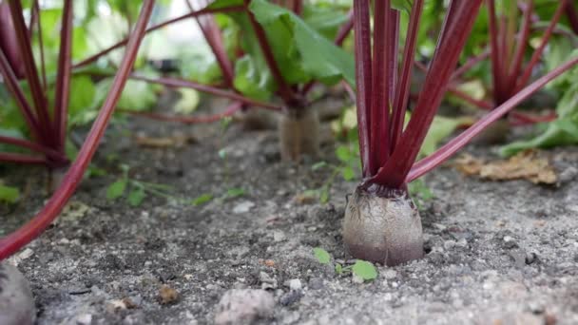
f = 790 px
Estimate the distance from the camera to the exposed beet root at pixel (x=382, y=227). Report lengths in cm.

52.9 centimetres

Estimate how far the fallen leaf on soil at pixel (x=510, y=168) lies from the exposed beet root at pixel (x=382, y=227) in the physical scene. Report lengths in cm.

21.6 centimetres

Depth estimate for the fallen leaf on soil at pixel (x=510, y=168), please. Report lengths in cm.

69.4 centimetres

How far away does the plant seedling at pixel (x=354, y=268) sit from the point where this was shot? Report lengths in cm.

51.8 centimetres

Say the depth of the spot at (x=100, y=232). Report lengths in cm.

60.3 centimetres

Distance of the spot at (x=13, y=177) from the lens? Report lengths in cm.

75.1 centimetres

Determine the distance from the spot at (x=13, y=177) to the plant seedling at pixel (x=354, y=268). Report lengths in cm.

38.8 centimetres

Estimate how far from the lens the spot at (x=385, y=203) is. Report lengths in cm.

53.0 centimetres

